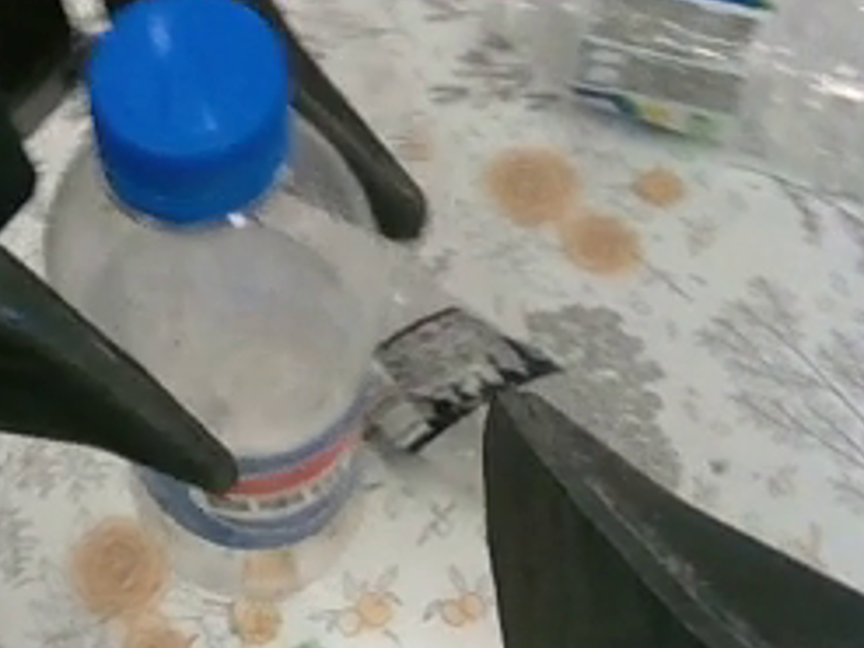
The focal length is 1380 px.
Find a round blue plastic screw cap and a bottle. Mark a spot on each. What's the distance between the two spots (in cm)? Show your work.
Round blue plastic screw cap: at (187, 68), depth ≈ 19.8 cm
Bottle: at (211, 236), depth ≈ 21.6 cm
Offset across the image ≈ 2.4 cm
Depth offset = 21.6 − 19.8 = 1.8 cm
Distance = √(offset across the image² + depth offset²) = √(2.4² + 1.8²) = 3.0 cm
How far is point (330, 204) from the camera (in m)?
0.24
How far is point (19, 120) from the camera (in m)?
0.29
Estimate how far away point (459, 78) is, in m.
0.63
